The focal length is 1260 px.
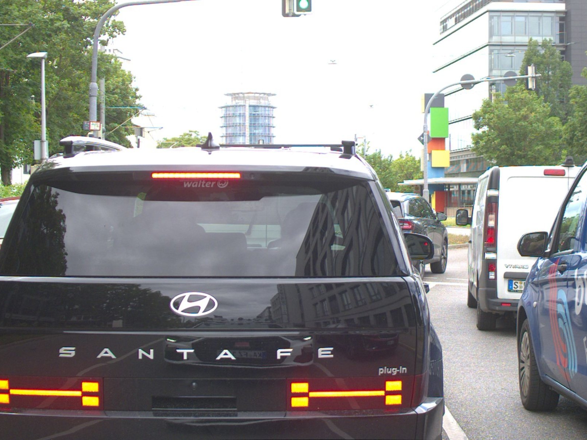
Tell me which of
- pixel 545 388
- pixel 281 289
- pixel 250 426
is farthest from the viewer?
pixel 545 388

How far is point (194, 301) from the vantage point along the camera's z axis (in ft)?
14.1

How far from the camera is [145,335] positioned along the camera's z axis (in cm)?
433

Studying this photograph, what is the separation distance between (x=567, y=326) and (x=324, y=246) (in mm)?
3882

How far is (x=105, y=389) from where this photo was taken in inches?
174

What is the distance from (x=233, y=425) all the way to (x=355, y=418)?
461 mm

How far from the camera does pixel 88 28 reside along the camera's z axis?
4830cm

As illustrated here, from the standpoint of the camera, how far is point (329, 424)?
14.4ft

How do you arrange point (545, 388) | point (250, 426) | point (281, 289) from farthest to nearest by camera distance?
point (545, 388) → point (281, 289) → point (250, 426)

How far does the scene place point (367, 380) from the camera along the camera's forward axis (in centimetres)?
433

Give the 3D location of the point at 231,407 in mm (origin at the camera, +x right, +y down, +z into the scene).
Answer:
(-212, 640, 4322)

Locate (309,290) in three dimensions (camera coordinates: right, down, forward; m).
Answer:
(0.06, 0.25, 4.41)

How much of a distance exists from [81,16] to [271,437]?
1791 inches

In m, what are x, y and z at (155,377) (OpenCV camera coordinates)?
(-0.47, 0.54, 4.31)

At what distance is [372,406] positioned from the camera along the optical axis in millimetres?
4389

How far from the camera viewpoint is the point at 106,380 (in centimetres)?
441

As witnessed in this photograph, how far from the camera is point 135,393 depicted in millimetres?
4392

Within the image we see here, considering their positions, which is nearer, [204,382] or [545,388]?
[204,382]

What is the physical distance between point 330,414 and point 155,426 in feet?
2.02

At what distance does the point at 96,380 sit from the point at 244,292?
0.61 meters

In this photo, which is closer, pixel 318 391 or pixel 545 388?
pixel 318 391

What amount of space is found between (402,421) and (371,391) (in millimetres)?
164

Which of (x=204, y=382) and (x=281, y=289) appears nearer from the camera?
(x=204, y=382)
